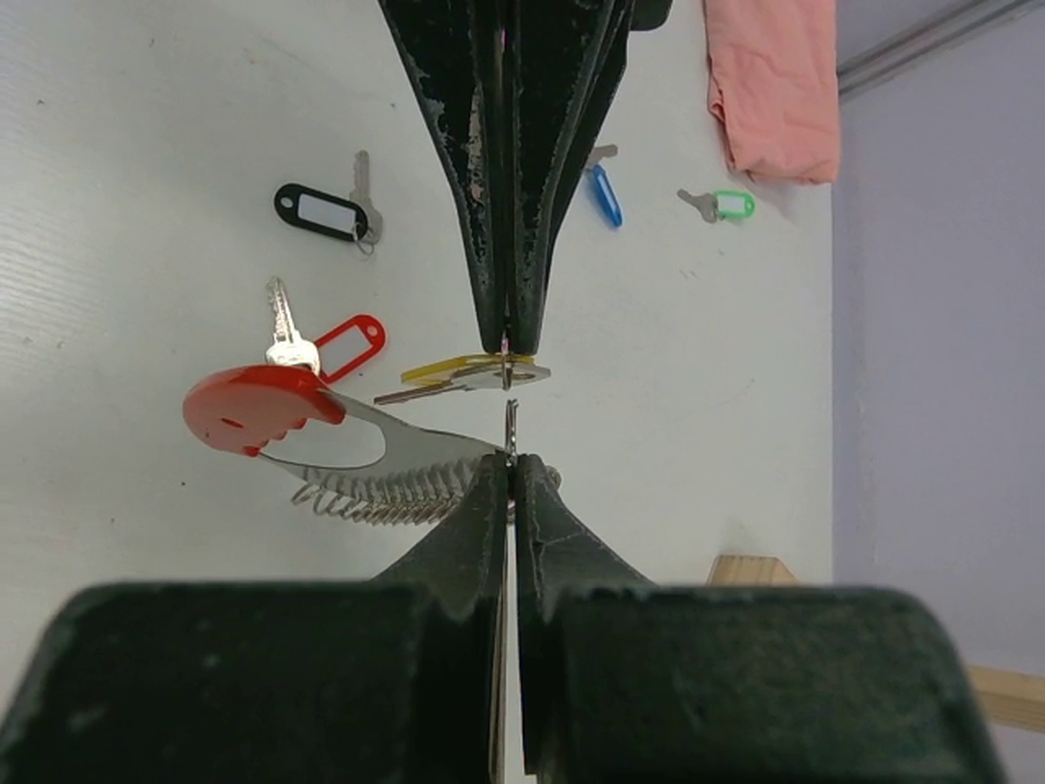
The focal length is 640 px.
Prompt: Check the length of the red-tagged key seen at (350,343). Measure in inches. Tell me briefly.
Response: Roughly 1.5 inches.

Prompt: What depth does the camera see the red-tagged key seen at (350,343) at? Measure in inches. Tell me briefly.
Response: It's roughly 12.7 inches from the lens.

Prompt: Give me the width of the red-tagged key seen at (350,343), please. Measure in inches. Tell me briefly.
Response: It's about 0.9 inches across.

